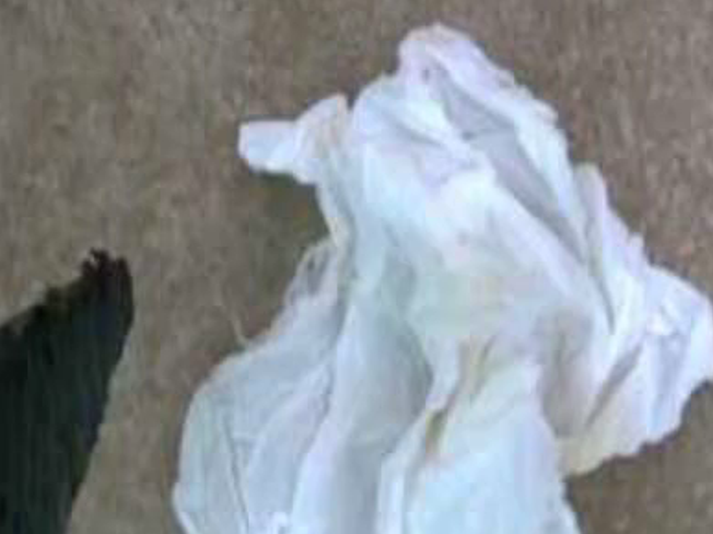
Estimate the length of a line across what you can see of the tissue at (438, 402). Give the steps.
Real size ≈ 8.7 cm
Endpoints: (221, 361), (652, 443)
Apparent size = √((652 − 221)² + (443 − 361)²) = 439 px
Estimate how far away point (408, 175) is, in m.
0.174
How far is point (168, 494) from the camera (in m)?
0.193
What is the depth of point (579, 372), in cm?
16.6
